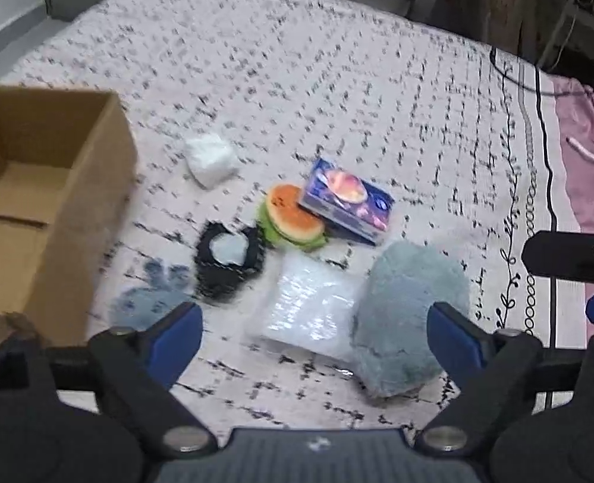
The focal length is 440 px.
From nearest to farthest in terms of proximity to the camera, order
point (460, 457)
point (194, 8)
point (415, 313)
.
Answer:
point (460, 457) < point (415, 313) < point (194, 8)

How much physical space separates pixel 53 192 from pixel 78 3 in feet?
4.78

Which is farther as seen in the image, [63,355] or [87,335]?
[87,335]

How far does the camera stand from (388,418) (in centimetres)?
28.1

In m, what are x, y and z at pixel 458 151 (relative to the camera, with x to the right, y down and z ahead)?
(0.172, -0.094, 0.442)

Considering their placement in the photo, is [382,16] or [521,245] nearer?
[521,245]

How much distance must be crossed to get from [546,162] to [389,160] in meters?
0.22

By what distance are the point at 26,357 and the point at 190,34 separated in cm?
55.9

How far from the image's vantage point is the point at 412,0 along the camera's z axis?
0.81m

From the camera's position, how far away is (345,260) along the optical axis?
344 millimetres

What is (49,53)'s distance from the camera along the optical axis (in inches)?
19.05

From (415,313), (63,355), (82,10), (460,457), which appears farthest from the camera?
(82,10)

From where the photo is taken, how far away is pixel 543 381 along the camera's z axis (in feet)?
0.28

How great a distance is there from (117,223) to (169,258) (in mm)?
61

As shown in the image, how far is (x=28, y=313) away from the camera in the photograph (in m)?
0.21

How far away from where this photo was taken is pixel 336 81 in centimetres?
51.2

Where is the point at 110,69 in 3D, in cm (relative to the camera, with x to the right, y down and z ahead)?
(-23.0, -20.3, 47.4)

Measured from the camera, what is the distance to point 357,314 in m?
0.28

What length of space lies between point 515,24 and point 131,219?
92.8 cm

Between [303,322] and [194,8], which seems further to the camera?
[194,8]

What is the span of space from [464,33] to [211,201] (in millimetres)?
835

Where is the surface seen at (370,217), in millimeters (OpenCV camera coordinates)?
(57, -18, 340)

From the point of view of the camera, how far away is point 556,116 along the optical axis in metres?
0.54
